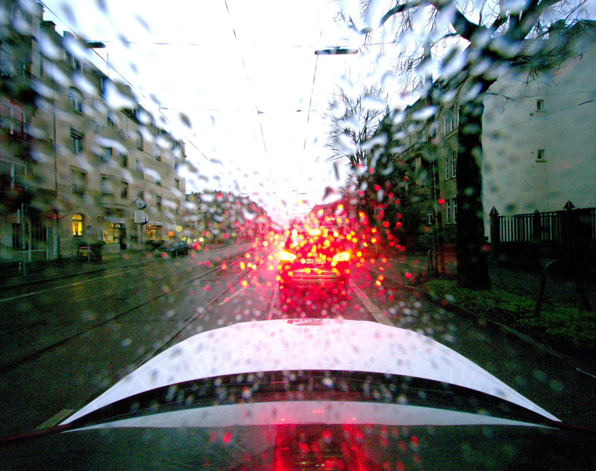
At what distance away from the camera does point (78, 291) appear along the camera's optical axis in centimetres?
682

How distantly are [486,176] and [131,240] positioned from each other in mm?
34797

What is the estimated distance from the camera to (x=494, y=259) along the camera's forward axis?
927 centimetres

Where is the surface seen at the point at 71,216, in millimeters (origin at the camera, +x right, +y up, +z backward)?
(-18577, 1448, -17965)

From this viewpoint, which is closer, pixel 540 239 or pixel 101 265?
pixel 540 239

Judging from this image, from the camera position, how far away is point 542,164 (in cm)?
1739

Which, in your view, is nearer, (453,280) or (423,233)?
(453,280)

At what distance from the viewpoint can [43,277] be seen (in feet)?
32.7

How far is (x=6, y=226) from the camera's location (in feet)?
45.2

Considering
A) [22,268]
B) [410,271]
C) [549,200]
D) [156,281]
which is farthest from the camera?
[549,200]

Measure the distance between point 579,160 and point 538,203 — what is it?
11.1 ft

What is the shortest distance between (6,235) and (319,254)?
20.5 m

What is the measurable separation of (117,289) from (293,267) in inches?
228

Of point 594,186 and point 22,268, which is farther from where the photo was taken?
point 594,186

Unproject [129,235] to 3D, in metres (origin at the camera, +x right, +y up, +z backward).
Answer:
(-18.79, -0.14, -24.20)

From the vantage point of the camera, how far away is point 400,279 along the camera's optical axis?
766 centimetres

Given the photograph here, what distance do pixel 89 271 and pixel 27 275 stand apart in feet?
6.68

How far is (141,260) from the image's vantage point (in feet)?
57.4

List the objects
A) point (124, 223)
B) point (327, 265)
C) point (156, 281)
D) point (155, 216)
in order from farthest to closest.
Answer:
point (155, 216) > point (124, 223) > point (156, 281) > point (327, 265)

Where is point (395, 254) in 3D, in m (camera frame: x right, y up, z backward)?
(6.60, -1.38, -15.70)

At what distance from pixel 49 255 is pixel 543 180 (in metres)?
38.0

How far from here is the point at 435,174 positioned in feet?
21.9

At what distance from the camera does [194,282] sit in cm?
772
